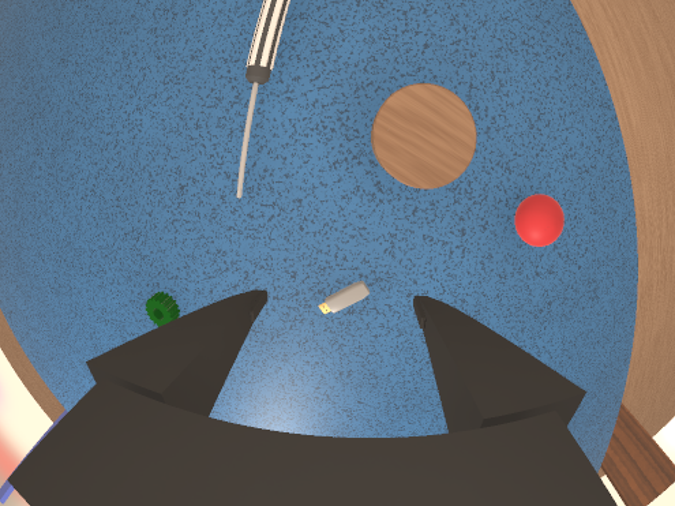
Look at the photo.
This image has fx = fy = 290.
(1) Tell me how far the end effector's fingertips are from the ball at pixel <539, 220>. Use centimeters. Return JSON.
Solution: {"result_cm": 13.1}
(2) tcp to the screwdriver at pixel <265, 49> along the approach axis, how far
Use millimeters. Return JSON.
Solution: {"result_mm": 40}
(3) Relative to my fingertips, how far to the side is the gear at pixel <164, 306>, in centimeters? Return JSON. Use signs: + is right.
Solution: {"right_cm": -15.0}
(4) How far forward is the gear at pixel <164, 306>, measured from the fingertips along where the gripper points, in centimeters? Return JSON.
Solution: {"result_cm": 4.5}
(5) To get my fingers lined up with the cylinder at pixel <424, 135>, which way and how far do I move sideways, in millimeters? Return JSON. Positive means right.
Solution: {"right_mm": 46}
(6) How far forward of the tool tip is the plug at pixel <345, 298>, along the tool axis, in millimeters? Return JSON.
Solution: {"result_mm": 54}
